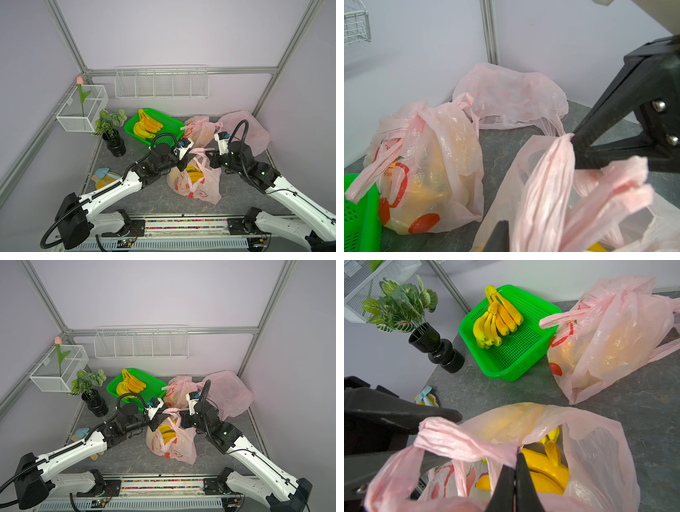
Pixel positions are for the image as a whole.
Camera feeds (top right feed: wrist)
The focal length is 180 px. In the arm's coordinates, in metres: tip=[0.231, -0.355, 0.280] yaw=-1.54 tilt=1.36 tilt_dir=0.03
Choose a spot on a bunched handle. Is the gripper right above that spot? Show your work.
Bunched handle: at (543, 191)
Spot straight below the gripper: (527, 230)
Gap right in the picture ≈ 0.007 m
Gap up in the picture ≈ 0.002 m
Picture right, in the arm's axes = (cos(yaw), sin(yaw)) = (cos(-1.54), sin(-1.54)) = (0.031, -1.000)
Picture up, in the arm's axes = (-sin(yaw), cos(yaw)) = (1.000, 0.031)
Move = gap right × picture right + gap up × picture up = 0.007 × (0.031, -1.000) + 0.002 × (1.000, 0.031) = (0.002, -0.007) m
Target = tip + move = (0.231, -0.355) + (0.002, -0.007) = (0.233, -0.362) m
Distance to move = √(0.002² + (-0.007)²) = 0.007 m
Lined up (within 0.02 m)? 0.007 < 0.02, so yes
